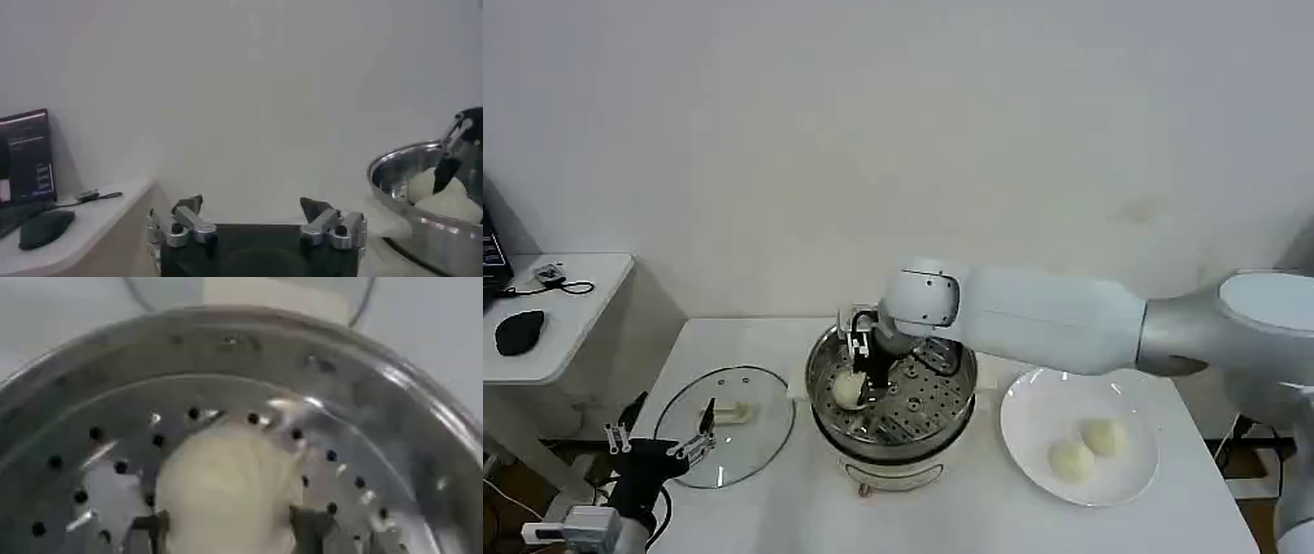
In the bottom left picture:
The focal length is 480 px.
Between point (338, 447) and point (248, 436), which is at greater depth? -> point (338, 447)
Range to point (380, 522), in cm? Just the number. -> 27.1
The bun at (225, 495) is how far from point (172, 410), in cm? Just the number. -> 7.5
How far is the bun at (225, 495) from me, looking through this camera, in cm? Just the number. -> 20.2
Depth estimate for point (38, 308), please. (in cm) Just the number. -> 40.7
